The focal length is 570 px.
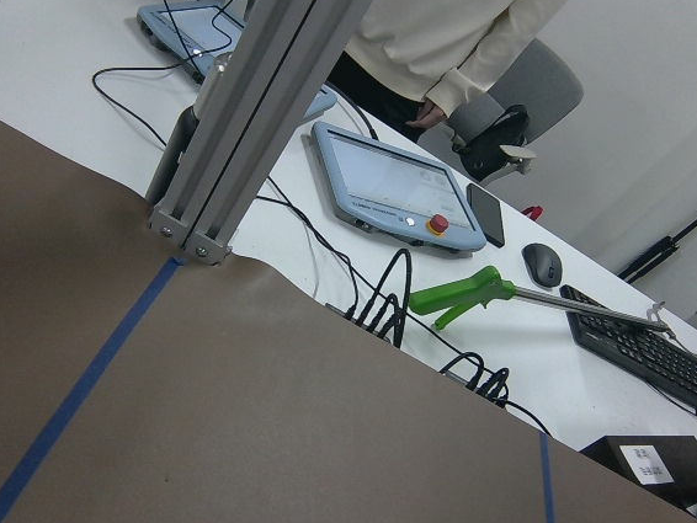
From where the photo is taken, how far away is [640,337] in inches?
40.70

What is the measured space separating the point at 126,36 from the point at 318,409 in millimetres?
660

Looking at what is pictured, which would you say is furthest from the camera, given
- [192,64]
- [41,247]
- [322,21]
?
[192,64]

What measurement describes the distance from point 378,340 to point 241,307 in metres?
0.148

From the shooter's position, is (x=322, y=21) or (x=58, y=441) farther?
(x=322, y=21)

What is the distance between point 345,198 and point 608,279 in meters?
0.660

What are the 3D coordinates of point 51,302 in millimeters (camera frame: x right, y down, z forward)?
(-211, 29, 407)

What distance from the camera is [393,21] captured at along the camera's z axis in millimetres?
1114

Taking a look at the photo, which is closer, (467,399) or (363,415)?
(363,415)

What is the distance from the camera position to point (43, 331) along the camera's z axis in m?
0.389

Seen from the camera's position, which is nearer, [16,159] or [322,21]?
[322,21]

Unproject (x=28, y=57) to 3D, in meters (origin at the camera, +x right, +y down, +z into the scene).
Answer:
(-0.391, -0.250, 0.698)

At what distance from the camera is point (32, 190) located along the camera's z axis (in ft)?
1.519

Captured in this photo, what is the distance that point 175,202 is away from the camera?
0.458 m

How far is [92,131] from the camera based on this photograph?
0.674 m

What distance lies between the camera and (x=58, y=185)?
0.480m

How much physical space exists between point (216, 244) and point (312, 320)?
0.119m

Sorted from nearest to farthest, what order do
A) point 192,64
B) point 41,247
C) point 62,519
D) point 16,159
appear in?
point 62,519 < point 41,247 < point 16,159 < point 192,64

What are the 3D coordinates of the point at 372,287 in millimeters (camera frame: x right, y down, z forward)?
(32, 35, 762)

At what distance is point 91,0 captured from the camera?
85.7 cm

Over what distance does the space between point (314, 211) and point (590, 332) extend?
51.0 centimetres

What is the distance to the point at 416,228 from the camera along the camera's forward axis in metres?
0.883

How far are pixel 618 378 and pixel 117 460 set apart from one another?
0.857 meters
